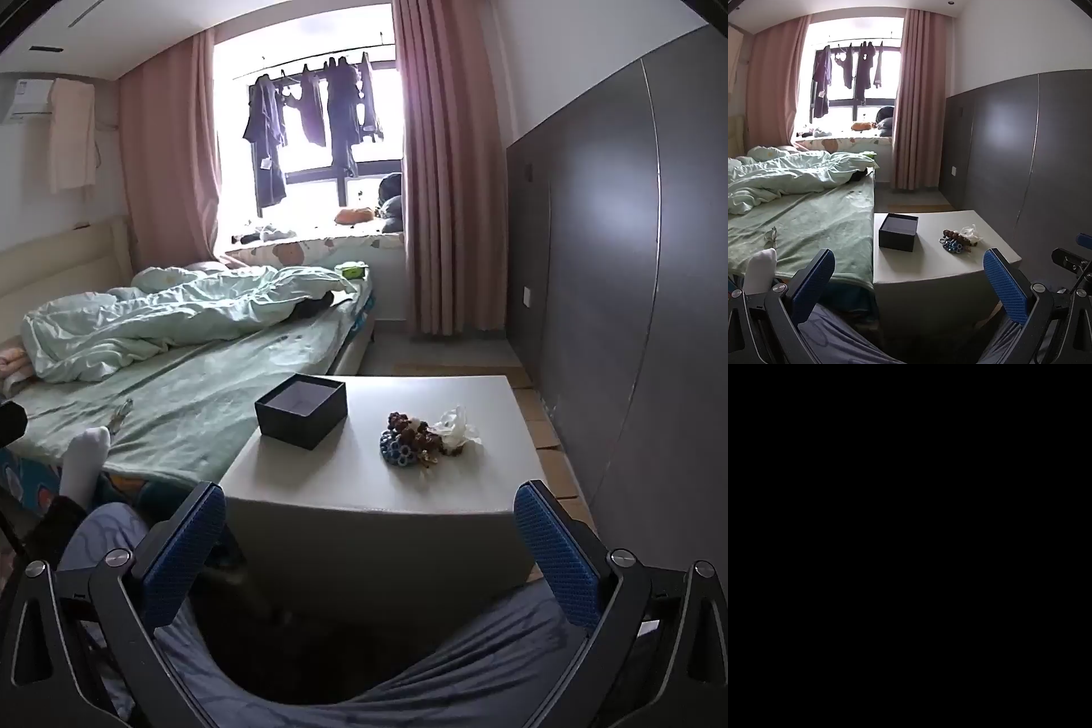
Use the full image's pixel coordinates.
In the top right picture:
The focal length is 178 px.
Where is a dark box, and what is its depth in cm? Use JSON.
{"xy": [898, 232], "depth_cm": 51.0}
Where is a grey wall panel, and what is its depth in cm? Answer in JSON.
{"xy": [1051, 155], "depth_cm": 61.4}
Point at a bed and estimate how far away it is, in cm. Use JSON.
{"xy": [797, 218], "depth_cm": 59.5}
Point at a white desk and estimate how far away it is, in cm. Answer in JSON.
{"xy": [920, 265], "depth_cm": 44.4}
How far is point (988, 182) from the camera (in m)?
1.187
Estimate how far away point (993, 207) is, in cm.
112.8
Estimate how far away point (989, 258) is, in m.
0.107
